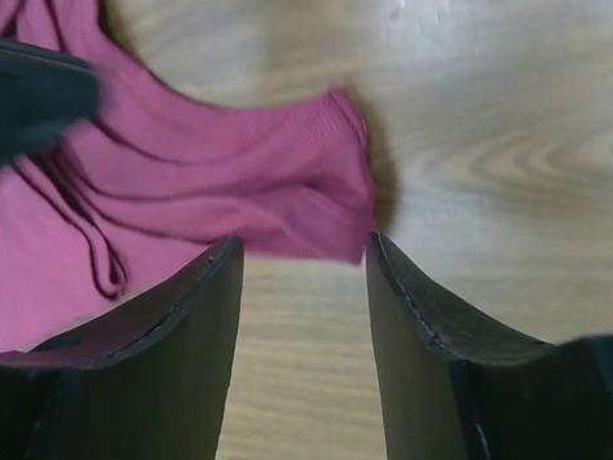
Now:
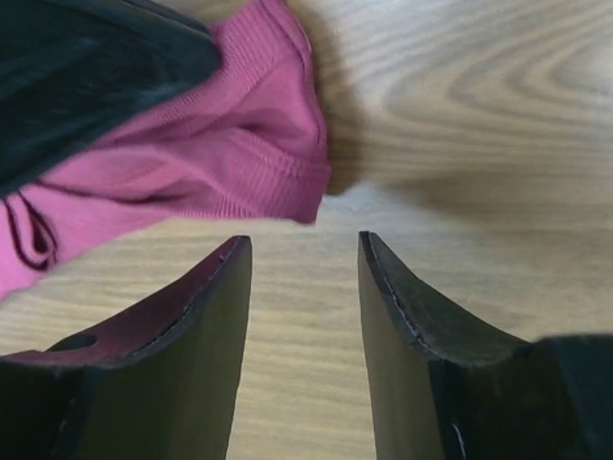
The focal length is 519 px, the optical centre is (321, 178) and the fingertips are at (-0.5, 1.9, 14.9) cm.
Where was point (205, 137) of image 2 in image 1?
[277, 192]
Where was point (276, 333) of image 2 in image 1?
[315, 363]
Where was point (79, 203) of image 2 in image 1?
[155, 242]
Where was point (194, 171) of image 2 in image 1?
[269, 219]
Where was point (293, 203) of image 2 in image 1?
[347, 247]
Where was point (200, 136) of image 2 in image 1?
[274, 192]
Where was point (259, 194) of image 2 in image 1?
[323, 239]
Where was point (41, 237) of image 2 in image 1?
[115, 270]
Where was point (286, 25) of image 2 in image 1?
[348, 112]
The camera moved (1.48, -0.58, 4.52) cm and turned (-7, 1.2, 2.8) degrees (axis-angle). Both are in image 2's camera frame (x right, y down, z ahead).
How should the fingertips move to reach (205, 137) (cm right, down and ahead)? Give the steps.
Same point in image 1: (277, 192)
Lens distortion: small
Without the rotation = (277, 192) rotated by (7, -1.2, -2.8) degrees = (265, 131)
Shift in x = 265 - 205 = 60 px
Pixels from centre = 265 - 321 = -56 px
Depth = (focal length × move right - pixels from centre × move ahead) / shift = (519 × 1.48 - (-56) × 4.52) / 60 = (768.12 - (-253.12)) / 60 = 1021.24 / 60 = 17.0 cm
Right of the camera = (x - centre x) × depth / focal length = (205 - 321) × 17.0 / 519 = -3.8 cm
Down from the camera = (y - centre y) × depth / focal length = (137 - 178) × 17.0 / 519 = -1.3 cm
From the fingertips = (right, down, depth) - fingertips = (-3.8, -1.3, 17.0) - (-0.5, 1.9, 14.9) = (-3.3, -3.2, 2.1) cm
Between the fingers? no
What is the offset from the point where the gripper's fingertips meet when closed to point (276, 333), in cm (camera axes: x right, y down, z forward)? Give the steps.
Same point in image 1: (315, 363)
Lens distortion: small
Without the rotation = (315, 363) rotated by (7, -1.2, -2.8) degrees = (312, 295)
Shift in y = 295 - 333 = -38 px
Pixels from centre = 295 - 178 = 117 px
Depth = (focal length × move down - pixels from centre × move ahead) / shift = (519 × (-0.58) - 117 × 4.52) / (-38) = (-301.02 - 528.84) / (-38) = -829.86 / (-38) = 21.8 cm
Right of the camera = (x - centre x) × depth / focal length = (276 - 321) × 21.8 / 519 = -1.9 cm
Down from the camera = (y - centre y) × depth / focal length = (333 - 178) × 21.8 / 519 = 6.5 cm
From the fingertips = (right, down, depth) - fingertips = (-1.9, 6.5, 21.8) - (-0.5, 1.9, 14.9) = (-1.4, 4.6, 6.9) cm
Between the fingers? no
